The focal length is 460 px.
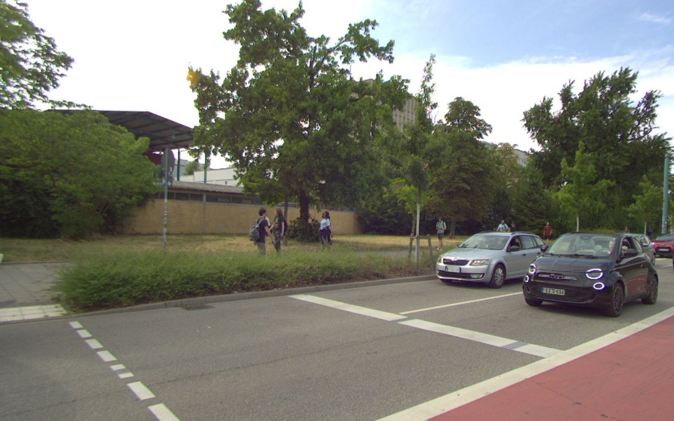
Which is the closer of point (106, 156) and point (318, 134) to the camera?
point (106, 156)

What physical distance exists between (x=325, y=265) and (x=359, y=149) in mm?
9099

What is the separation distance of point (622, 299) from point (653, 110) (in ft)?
171

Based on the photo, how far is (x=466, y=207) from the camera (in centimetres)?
3686

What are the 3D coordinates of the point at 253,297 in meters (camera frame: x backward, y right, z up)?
(-9.52, -1.72, -1.73)

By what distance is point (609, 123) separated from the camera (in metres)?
46.4

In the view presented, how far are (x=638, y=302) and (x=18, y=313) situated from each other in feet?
37.9

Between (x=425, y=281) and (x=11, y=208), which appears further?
(x=11, y=208)

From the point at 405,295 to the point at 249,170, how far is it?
1309 centimetres

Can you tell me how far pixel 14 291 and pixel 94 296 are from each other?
2257 millimetres

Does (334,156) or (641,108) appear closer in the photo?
(334,156)

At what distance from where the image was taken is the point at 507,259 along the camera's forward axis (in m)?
12.1

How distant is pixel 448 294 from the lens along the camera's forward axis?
10219 mm

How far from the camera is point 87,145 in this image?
1507 centimetres

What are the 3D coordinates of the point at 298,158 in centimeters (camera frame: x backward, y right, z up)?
(-1935, -161, 208)

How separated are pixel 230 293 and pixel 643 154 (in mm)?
51721

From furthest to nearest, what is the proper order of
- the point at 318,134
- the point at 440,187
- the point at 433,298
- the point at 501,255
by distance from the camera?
the point at 440,187
the point at 318,134
the point at 501,255
the point at 433,298

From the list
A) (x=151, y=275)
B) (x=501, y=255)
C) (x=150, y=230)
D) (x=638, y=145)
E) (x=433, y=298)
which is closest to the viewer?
(x=151, y=275)

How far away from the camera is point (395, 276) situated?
1272 centimetres

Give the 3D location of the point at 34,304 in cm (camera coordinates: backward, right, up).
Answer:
(-803, -520, -156)

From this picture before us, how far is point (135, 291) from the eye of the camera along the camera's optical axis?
27.6 ft

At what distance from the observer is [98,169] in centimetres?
1493

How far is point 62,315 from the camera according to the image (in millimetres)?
7447
